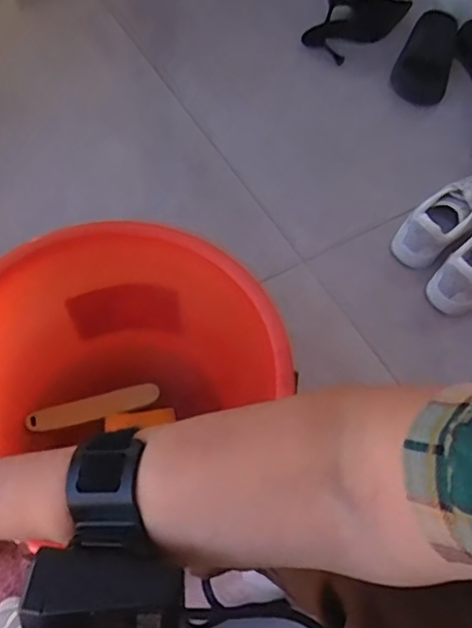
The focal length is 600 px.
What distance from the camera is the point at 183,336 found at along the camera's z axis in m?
0.749

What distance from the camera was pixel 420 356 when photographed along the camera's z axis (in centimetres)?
92.2

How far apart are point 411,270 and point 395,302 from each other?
0.212 feet

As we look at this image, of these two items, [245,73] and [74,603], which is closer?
[74,603]

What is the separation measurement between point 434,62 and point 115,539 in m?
1.102

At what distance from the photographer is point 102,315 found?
718mm

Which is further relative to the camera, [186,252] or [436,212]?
[436,212]

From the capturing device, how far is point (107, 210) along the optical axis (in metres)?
1.049

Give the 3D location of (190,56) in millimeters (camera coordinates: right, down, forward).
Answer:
(-89, -502, 1170)

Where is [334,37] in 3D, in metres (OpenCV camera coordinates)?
(0.194, -0.547, 1.209)

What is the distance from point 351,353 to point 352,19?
69.8cm

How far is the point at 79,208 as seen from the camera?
41.42 inches

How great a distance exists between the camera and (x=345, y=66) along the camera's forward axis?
46.74 inches

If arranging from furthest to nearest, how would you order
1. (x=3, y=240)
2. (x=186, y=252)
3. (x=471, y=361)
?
(x=3, y=240) → (x=471, y=361) → (x=186, y=252)

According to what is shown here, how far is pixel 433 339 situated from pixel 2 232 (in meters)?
0.741

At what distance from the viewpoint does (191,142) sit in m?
1.065

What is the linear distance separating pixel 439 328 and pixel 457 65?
552 mm

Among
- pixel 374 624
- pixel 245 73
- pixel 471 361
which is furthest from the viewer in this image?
pixel 245 73

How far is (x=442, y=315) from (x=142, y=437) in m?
0.759

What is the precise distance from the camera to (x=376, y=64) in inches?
46.78

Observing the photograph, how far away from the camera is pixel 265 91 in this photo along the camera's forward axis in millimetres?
1156

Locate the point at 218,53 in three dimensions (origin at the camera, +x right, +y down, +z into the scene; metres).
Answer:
(-0.035, -0.502, 1.162)

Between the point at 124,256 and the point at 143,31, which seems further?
the point at 143,31
